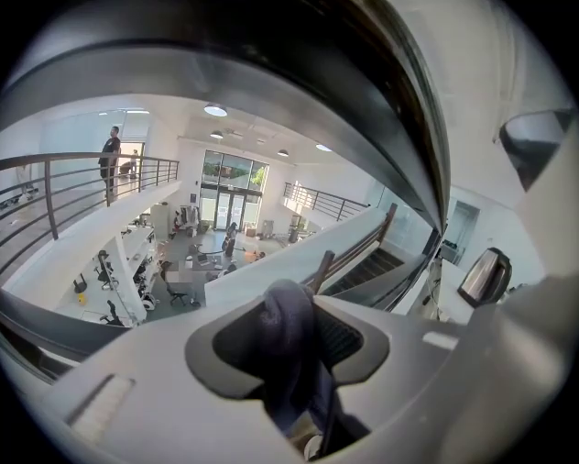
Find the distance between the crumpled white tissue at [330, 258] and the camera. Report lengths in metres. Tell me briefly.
There isn't a crumpled white tissue in this view.
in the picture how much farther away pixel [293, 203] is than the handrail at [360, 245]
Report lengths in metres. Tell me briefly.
Relative to the handrail at [360, 245], pixel [293, 203] is further back by 3.8 metres.
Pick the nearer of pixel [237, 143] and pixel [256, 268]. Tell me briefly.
Comparing pixel [237, 143] and pixel [256, 268], the smaller distance from the camera belongs to pixel [256, 268].
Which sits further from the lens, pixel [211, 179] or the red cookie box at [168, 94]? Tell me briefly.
The camera can't see the red cookie box from here.
